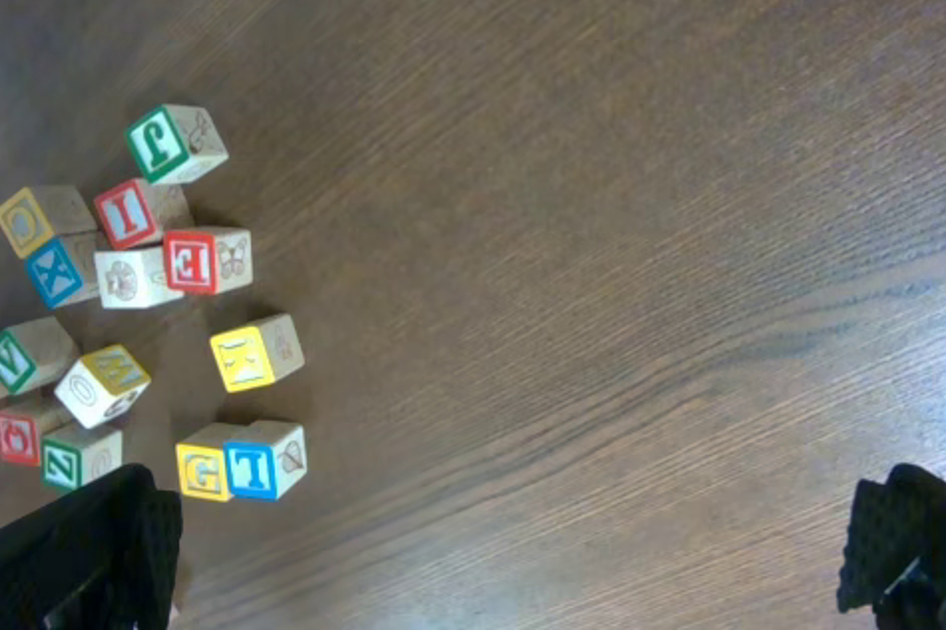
how much distance between gripper fingers and the green-faced cube @ [174, 140]
11.2 inches
Is the red-faced cube @ [210, 250] left or right of the gripper, and by how much?
left: 5.3 inches
What is the forward (approach-axis) distance from the jaw tips to the red-faced cube @ [210, 250]?
8.8 inches
